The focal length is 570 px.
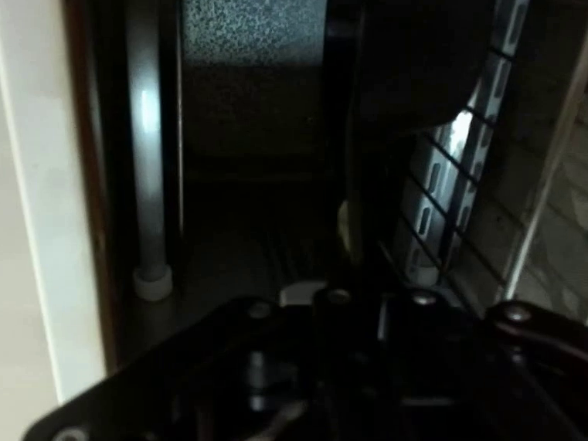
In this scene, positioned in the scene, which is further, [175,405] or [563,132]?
[563,132]

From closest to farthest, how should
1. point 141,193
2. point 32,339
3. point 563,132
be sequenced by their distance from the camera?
point 563,132 < point 141,193 < point 32,339

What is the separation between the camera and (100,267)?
15.0 cm

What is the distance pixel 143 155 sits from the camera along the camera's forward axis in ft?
0.787

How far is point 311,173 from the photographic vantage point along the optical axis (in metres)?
0.383

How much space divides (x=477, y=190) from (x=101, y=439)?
22.6 cm

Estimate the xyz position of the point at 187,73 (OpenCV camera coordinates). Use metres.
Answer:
(-0.067, -0.092, 0.348)

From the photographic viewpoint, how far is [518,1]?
0.234 m

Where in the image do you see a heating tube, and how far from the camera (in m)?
[149,115], 0.231 m

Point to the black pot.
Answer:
(428, 32)

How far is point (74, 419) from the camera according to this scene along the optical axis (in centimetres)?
8.6

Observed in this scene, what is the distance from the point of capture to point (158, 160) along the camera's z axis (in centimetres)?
24.5

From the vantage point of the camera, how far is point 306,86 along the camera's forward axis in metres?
0.368

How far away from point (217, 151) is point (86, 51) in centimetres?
24.7

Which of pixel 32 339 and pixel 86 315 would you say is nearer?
pixel 86 315

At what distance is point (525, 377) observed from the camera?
9.7cm

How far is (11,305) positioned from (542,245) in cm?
161.9

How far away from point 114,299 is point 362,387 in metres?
0.110

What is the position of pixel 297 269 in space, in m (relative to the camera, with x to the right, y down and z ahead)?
(0.002, 0.026, 0.307)
